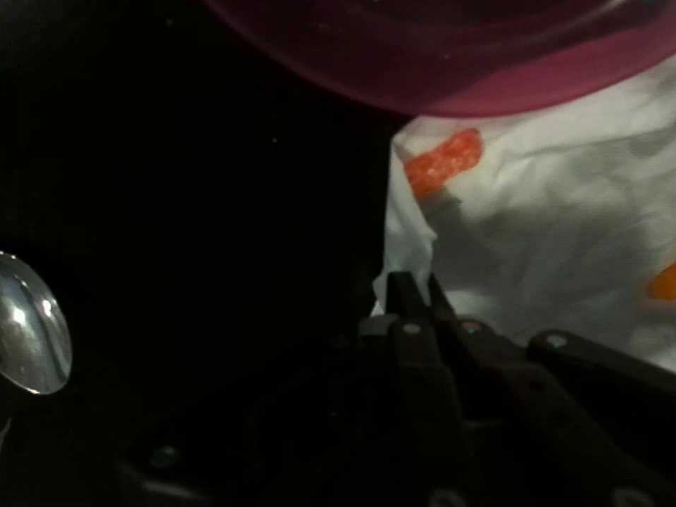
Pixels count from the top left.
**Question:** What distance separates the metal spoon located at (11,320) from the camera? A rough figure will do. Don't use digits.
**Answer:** Seventeen centimetres

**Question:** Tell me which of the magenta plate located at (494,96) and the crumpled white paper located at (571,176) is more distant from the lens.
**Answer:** The crumpled white paper

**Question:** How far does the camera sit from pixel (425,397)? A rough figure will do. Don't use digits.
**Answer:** Nine centimetres

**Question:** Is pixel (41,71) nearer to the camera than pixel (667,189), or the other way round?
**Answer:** Pixel (41,71)

